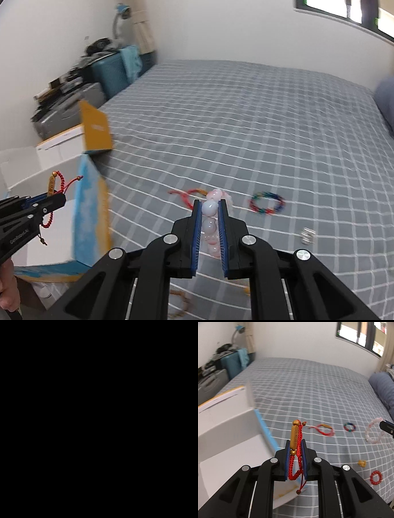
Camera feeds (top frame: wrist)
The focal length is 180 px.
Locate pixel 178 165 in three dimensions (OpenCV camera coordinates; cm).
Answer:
(-4.6, 1.4, 43.5)

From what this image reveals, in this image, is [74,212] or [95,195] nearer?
[74,212]

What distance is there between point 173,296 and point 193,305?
0.113 feet

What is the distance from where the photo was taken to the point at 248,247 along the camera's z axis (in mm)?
67

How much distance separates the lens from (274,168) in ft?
1.283

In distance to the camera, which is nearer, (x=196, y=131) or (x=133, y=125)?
(x=196, y=131)

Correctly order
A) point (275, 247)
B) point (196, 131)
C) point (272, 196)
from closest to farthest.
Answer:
point (275, 247) < point (272, 196) < point (196, 131)

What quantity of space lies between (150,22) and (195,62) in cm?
50.5

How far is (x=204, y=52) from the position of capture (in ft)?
3.314

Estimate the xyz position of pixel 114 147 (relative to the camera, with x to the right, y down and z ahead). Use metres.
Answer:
(-0.277, -0.044, 0.541)

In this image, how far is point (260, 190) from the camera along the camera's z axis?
349 millimetres

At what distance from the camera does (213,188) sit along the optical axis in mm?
370

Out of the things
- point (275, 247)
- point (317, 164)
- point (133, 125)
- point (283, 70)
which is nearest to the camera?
point (275, 247)

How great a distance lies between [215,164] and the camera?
425mm

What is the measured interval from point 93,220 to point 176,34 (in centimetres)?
120.7

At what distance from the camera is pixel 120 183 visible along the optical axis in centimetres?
40.9

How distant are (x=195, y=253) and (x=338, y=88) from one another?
1.011m

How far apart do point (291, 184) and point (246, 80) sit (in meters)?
0.634

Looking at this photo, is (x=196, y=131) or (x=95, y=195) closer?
(x=95, y=195)

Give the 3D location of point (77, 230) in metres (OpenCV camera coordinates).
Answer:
(-0.182, 0.105, 0.206)

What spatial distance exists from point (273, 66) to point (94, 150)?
3.238 ft

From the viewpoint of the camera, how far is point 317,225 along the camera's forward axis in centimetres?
26.0

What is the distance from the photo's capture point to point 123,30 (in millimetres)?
1003
